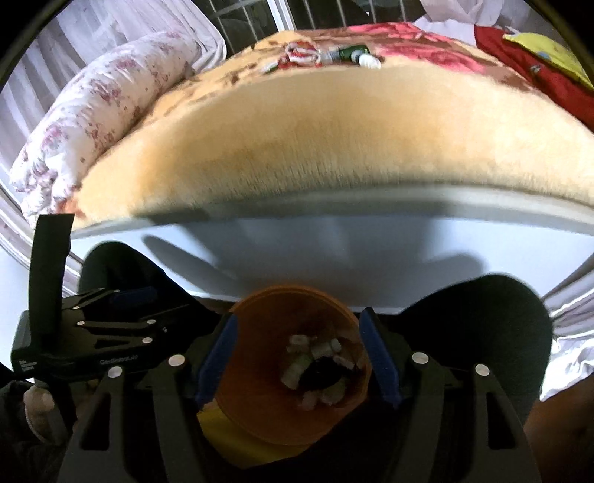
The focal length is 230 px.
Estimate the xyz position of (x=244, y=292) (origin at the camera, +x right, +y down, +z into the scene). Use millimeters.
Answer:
(-121, 76, 485)

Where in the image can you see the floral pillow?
[103,108]

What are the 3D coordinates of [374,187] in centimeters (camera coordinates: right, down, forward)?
(5.0, -4.7, 14.3)

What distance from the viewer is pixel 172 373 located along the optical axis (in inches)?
2.48

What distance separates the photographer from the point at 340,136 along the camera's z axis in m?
0.117

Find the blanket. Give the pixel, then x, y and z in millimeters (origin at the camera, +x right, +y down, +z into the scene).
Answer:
(334, 123), at (20, -78, 116)

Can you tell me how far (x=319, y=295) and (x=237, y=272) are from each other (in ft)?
0.497

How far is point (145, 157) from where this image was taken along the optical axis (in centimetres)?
17.6

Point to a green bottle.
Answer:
(352, 53)

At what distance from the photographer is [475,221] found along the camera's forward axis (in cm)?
16.9

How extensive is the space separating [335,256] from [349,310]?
0.265 feet

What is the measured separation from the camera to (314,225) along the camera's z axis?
0.225 metres

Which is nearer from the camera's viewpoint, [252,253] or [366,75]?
[366,75]

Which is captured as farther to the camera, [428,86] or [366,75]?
[366,75]

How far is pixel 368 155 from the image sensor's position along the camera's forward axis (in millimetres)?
119

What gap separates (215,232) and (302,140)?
18.3 centimetres

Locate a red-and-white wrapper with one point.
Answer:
(302, 54)

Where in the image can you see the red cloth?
(534,63)

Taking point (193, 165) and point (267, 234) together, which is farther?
point (267, 234)

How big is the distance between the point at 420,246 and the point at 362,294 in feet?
0.575

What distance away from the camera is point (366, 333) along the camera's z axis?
4.04 inches

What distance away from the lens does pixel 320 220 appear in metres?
0.217
